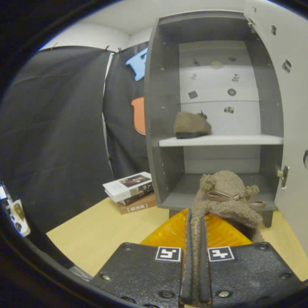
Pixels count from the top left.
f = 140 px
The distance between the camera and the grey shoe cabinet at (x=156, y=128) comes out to 14.8 in.
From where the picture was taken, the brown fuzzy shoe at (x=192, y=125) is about 14.0 in away.
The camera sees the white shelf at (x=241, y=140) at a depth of 10.8 in.
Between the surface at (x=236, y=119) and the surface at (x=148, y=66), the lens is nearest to the surface at (x=148, y=66).
